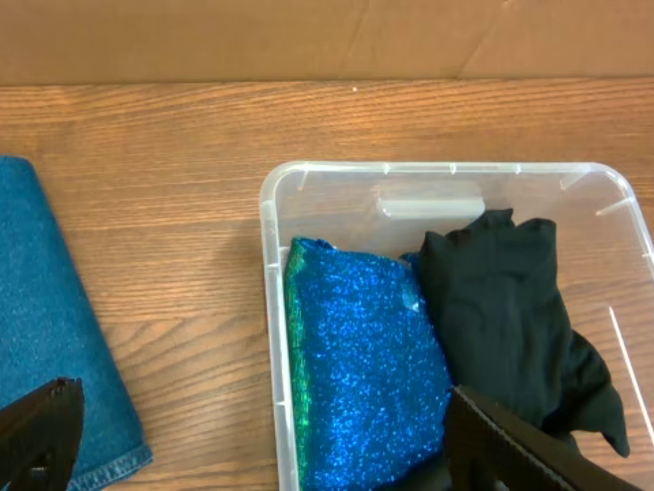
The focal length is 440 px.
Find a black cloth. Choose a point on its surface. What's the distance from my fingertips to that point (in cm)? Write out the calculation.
Where the fingertips would meet: pixel (257, 403), depth ~ 9.5 cm
Black cloth: pixel (519, 355), depth ~ 32.5 cm
Ahead = object depth - fingertip depth = 32.5 - 9.5 = 23.0 cm
Right of the fingertips ~ 19.1 cm
Down from the fingertips ~ 4.6 cm
Distance = sqrt(ahead**2 + right**2 + down**2) = sqrt(23.0**2 + 19.1**2 + 4.6**2) = 30.2 cm
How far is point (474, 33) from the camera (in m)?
0.462
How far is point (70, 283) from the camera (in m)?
0.352
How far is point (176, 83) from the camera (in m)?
0.473
